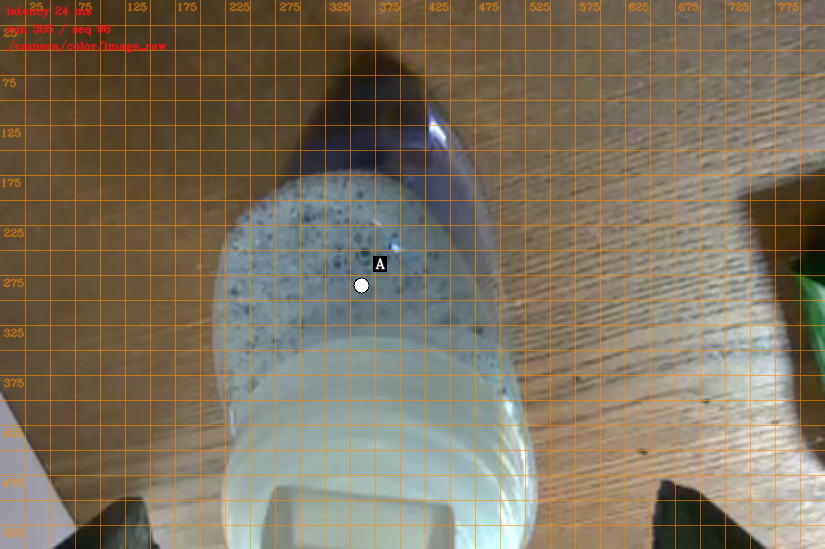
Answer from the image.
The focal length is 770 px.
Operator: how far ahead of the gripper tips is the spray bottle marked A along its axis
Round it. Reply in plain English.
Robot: About 1 inch.
